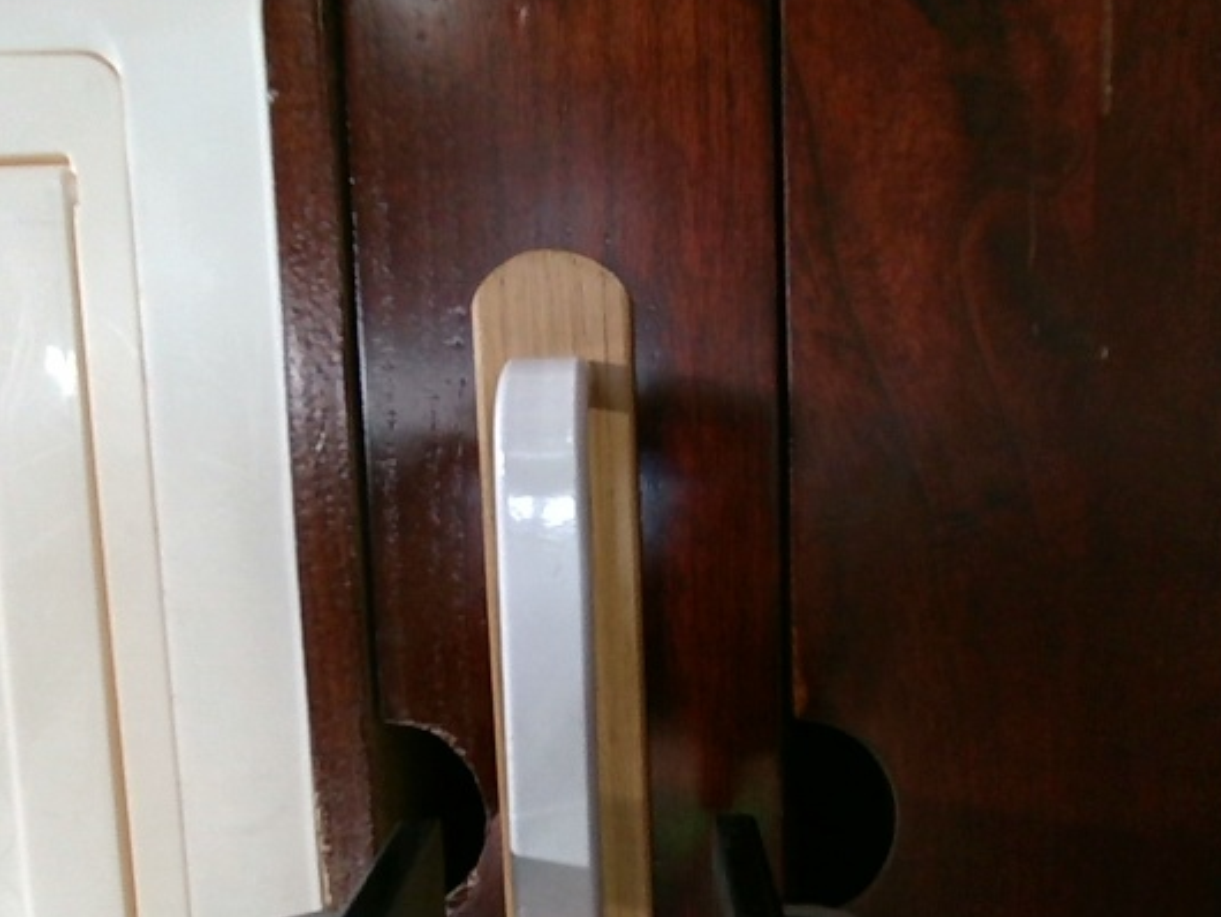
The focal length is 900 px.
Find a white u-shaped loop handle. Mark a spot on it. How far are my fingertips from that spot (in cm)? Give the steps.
Where the fingertips would meet: at (564, 815), depth ≈ 16.3 cm
White u-shaped loop handle: at (540, 434), depth ≈ 13.7 cm
Ahead = object depth − fingertip depth = 13.7 − 16.3 = -2.6 cm
Right of the fingertips ≈ -0.2 cm
Down from the fingertips ≈ -6.7 cm
Distance = √(ahead² + right² + down²) = √((-2.6)² + (-0.2)² + (-6.7)²) = 7.2 cm
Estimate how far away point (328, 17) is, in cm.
16.2
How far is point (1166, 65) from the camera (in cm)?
15.5
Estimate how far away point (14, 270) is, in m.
0.171
